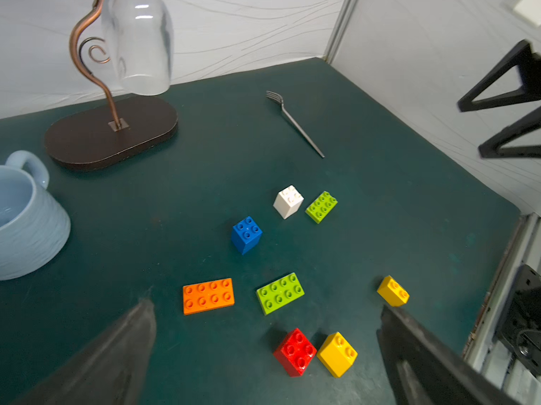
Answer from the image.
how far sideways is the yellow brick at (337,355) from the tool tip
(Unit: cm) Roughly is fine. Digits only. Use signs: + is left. -8
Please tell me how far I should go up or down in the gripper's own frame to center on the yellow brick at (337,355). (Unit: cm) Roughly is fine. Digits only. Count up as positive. -21
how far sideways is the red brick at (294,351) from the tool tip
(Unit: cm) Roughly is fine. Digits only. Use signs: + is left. -3
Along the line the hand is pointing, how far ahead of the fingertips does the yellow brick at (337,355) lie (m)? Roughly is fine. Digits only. 0.11
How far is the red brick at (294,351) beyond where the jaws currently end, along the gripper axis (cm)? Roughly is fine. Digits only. 10
